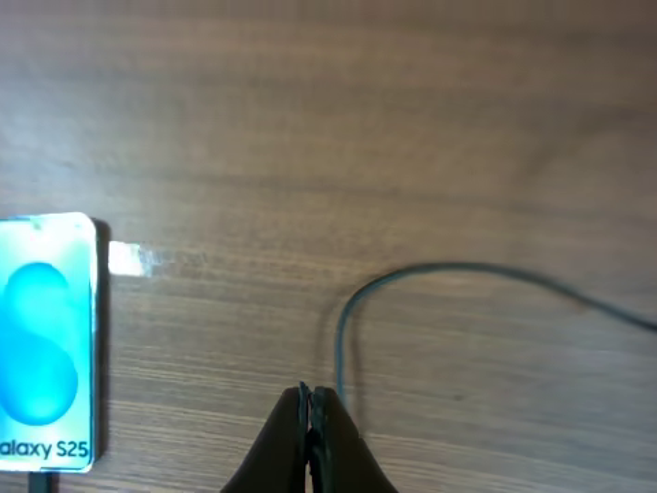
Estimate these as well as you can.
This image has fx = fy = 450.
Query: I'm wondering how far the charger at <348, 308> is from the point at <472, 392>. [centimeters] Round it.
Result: 8 cm
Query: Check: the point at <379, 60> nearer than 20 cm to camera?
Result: no
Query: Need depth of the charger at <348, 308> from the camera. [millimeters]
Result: 257 mm
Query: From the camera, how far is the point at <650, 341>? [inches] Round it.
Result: 10 in
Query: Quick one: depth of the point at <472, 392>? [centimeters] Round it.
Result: 26 cm
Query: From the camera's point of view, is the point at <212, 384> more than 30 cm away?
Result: no
